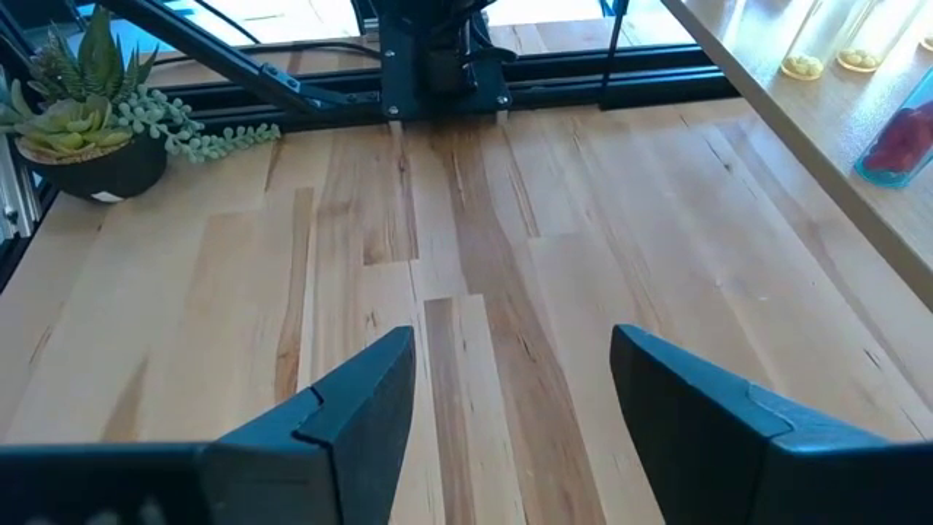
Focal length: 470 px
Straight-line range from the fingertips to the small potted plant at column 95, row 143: 16.0 inches.
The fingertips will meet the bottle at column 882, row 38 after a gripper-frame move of 8.9 inches right, 3.2 inches up and 8.1 inches forward.
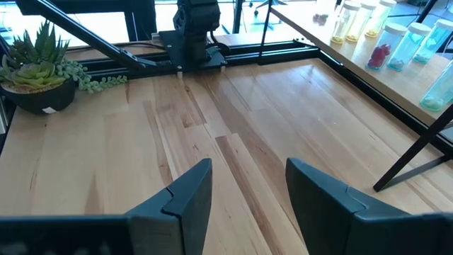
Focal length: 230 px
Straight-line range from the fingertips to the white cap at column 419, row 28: 13.8 inches.
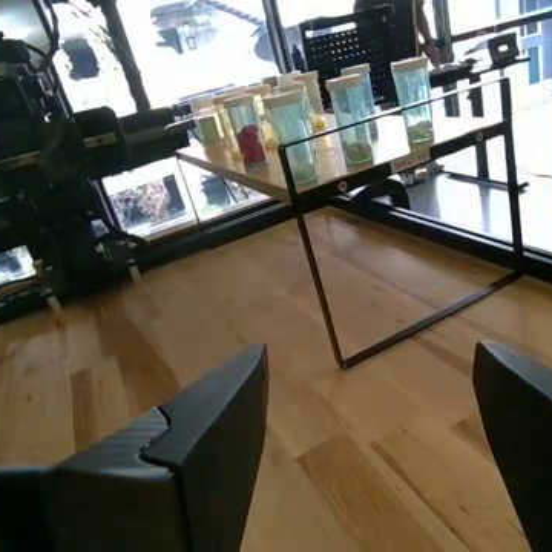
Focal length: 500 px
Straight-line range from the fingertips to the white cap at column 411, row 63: 12.8 inches.
